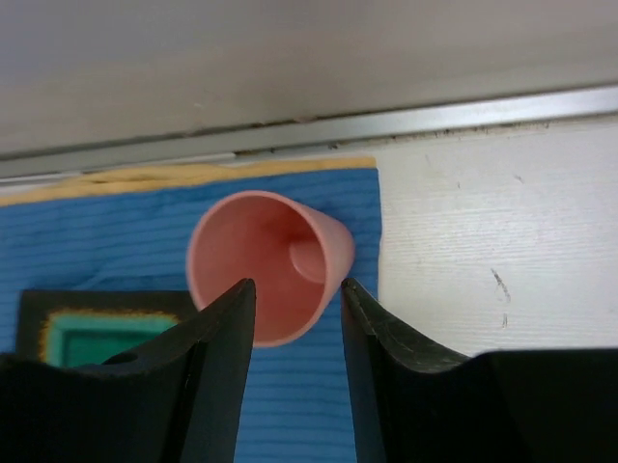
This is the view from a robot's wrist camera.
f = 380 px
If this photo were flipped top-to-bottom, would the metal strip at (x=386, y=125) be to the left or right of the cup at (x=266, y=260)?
right
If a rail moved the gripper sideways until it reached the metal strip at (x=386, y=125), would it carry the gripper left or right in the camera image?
right
